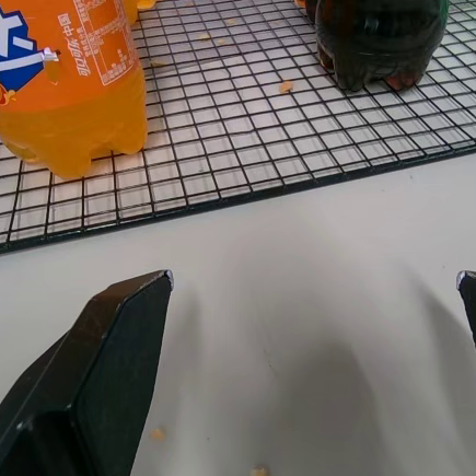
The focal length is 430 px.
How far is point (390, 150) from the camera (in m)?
0.20
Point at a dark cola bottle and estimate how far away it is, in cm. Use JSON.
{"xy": [374, 45], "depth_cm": 19.4}
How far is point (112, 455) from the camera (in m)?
0.07
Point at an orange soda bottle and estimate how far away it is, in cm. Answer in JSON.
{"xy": [50, 78], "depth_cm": 14.6}
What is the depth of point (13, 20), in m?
0.13
